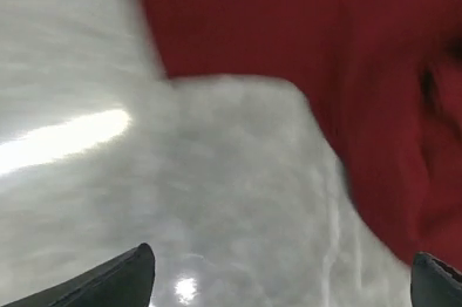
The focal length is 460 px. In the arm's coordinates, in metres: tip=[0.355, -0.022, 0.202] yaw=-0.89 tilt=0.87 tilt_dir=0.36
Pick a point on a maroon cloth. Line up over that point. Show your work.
Maroon cloth: pixel (421, 34)
Spot straight below the gripper: (198, 213)
Offset right in the picture ~ 0.179 m
Offset up in the picture ~ 0.145 m
Picture right, in the arm's axes = (cos(yaw), sin(yaw)) = (cos(-0.89), sin(-0.89)) = (0.629, -0.777)
Picture up, in the arm's axes = (-sin(yaw), cos(yaw)) = (0.777, 0.629)
Move = offset right * picture right + offset up * picture up = 0.179 * (0.629, -0.777) + 0.145 * (0.777, 0.629) = (0.225, -0.048) m
Target = tip + move = (0.355, -0.022) + (0.225, -0.048) = (0.580, -0.070) m
Length of the move = sqrt(0.225**2 + (-0.048)**2) = 0.230 m
Lined up already (within 0.02 m)? 0.230 >= 0.02, so no
